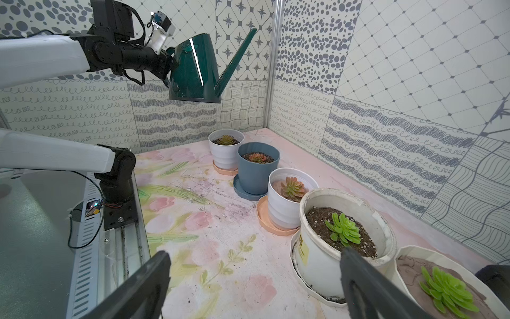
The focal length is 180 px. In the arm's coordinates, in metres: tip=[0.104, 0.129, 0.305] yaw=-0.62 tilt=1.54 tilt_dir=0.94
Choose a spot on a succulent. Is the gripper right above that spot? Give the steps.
Succulent: at (446, 290)
Going straight down, the gripper lands: below the image
Gap right in the image ~ 0.302 m
Gap up in the image ~ 0.085 m
Image right, in the arm's axes = (cos(yaw), sin(yaw)) = (cos(-0.62), sin(-0.62)) = (0.814, -0.581)
Image up, in the arm's axes = (-sin(yaw), cos(yaw)) = (0.581, 0.814)
Move = gap right * image right + gap up * image up = 0.302 * (0.814, -0.581) + 0.085 * (0.581, 0.814) = (0.295, -0.106) m
Target = tip + move = (0.104, 0.129) + (0.295, -0.106) = (0.399, 0.023) m
Length of the move = sqrt(0.295**2 + (-0.106)**2) = 0.313 m
Lined up (within 0.02 m)? 0.313 >= 0.02, so no
